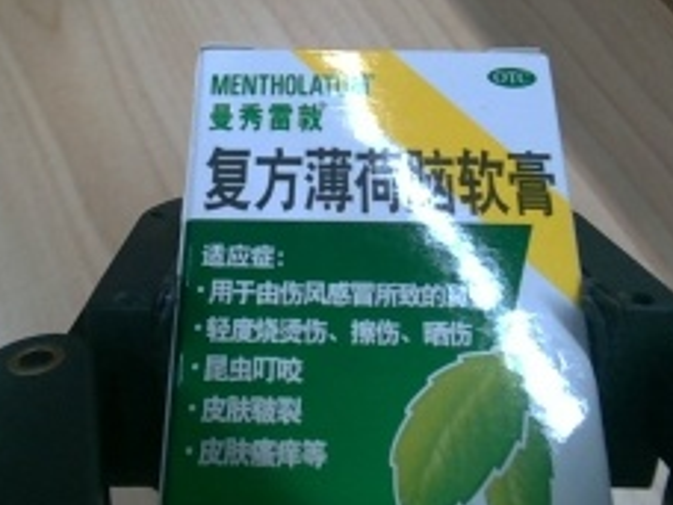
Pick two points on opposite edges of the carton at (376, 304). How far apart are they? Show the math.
Actual size: about 4.2 cm
Edge pixels: (181, 304), (577, 304)
Size in pixels = 577 - 181 = 396 px
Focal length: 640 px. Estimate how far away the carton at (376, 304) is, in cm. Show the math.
Depth = focal length * actual size / size in pixels = 640 * 4.2 / 396 = 6.8 cm
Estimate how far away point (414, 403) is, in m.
0.065
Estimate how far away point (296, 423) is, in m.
0.064
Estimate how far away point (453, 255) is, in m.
0.070
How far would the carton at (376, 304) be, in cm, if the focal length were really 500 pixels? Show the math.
Depth = focal length * actual size / size in pixels = 500 * 4.2 / 396 = 5.3 cm
